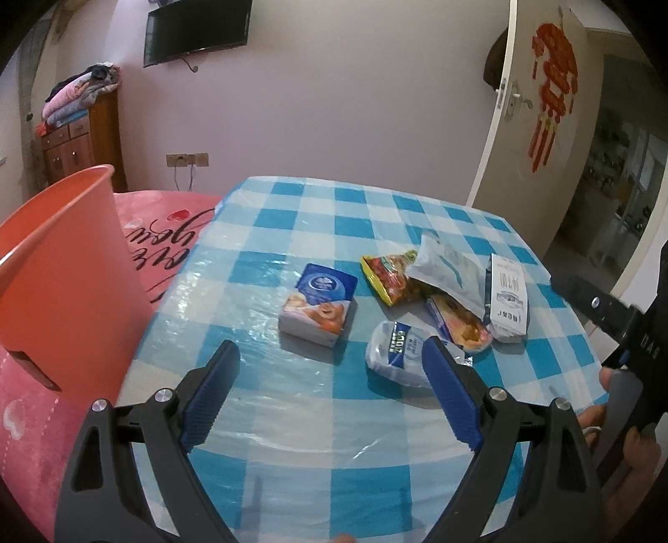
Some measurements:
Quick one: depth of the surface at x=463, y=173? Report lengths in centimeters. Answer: About 134.9 cm
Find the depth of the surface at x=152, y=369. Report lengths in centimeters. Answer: About 16.7 cm
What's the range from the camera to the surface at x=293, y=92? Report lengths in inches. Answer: About 44.8 in
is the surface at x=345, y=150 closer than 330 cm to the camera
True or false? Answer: True
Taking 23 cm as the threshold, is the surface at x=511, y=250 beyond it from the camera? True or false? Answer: True
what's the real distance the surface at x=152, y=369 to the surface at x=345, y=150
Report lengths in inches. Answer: About 56.4 in
